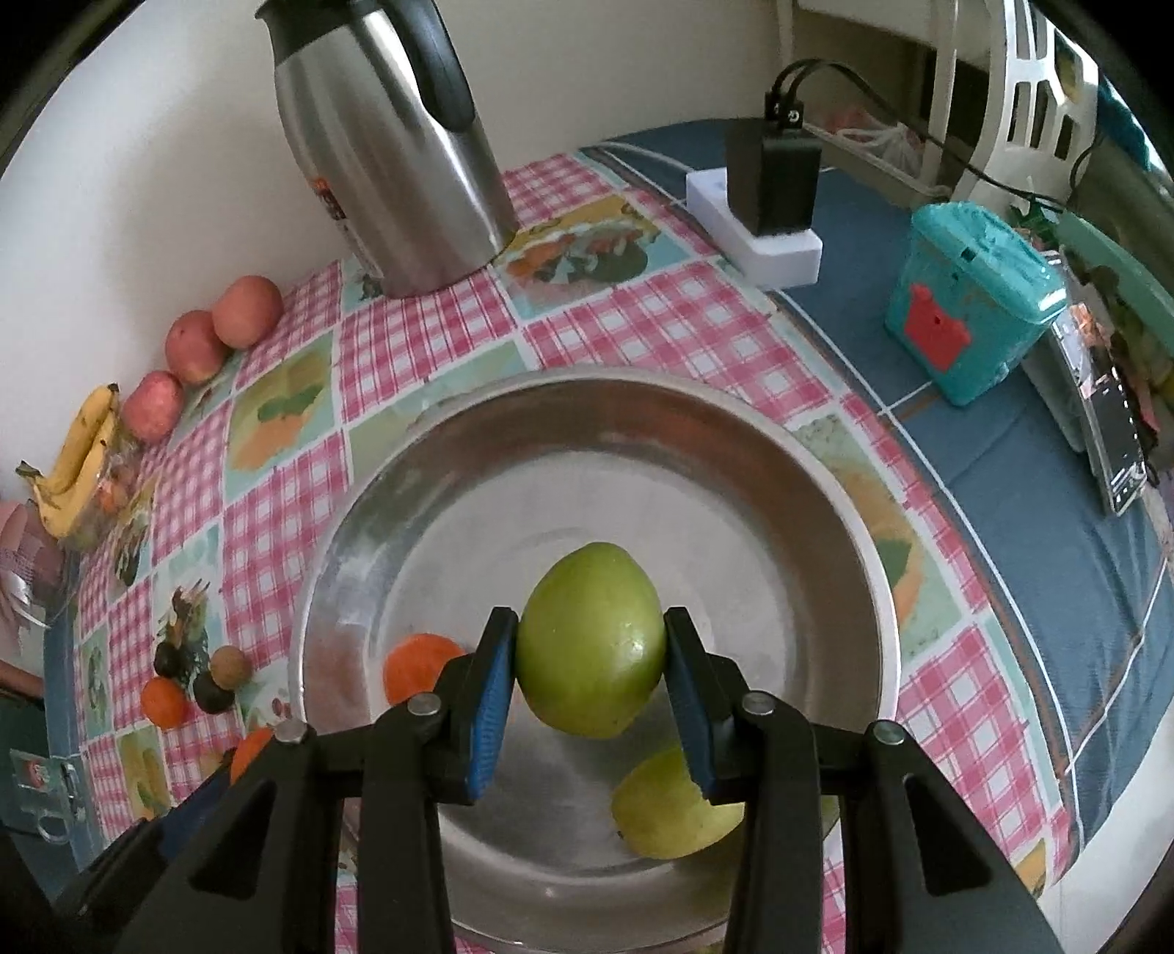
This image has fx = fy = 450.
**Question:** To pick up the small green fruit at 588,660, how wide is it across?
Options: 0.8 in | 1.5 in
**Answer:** 1.5 in

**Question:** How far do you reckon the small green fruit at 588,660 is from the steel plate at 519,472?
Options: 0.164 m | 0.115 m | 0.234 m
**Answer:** 0.115 m

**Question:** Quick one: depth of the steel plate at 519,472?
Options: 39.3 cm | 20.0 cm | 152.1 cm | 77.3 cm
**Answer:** 20.0 cm

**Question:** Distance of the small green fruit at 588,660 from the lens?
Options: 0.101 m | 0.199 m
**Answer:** 0.101 m

